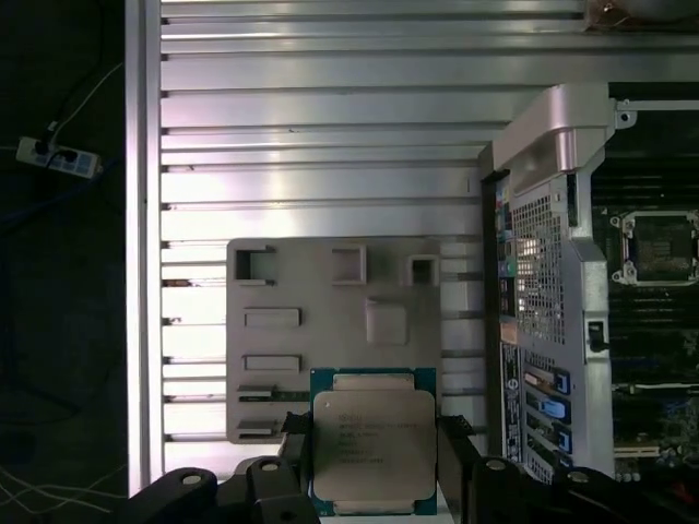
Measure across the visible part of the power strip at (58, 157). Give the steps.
Actual size ≈ 25.3 cm
Endpoints: (17, 147), (100, 168)
Size in pixels = √((100 - 17)² + (168 - 147)²) = 86 px
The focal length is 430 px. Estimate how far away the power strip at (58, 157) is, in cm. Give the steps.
Depth = focal length × actual size / size in pixels = 430 × 25.3 / 86 = 126.5 cm
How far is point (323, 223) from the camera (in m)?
0.447
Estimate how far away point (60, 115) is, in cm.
127.1
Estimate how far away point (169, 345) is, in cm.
44.2
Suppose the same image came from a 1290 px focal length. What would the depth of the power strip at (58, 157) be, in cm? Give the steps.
Depth = focal length × actual size / size in pixels = 1290 × 25.3 / 86 = 379.5 cm
